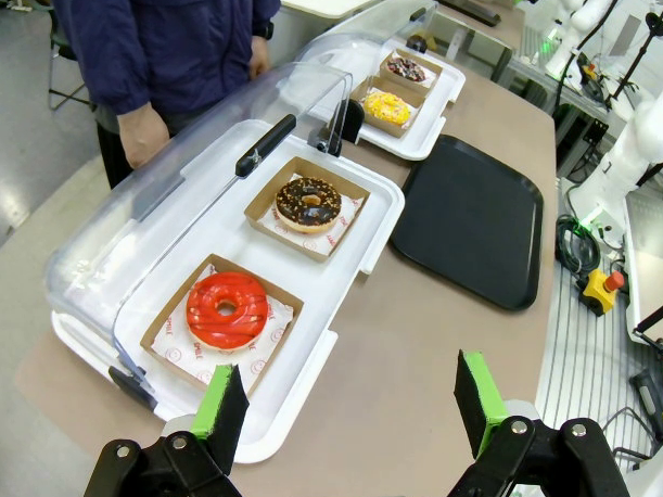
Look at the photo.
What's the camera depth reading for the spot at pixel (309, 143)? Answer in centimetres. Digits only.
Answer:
62
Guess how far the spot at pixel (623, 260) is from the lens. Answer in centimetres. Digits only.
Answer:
85
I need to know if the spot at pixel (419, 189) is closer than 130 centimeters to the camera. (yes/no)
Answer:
Yes
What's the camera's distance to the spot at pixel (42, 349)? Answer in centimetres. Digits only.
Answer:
38
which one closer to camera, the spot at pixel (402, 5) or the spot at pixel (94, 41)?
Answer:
spot at pixel (94, 41)
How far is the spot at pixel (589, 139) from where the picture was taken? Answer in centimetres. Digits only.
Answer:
193
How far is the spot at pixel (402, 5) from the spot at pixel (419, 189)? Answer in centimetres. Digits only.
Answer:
58
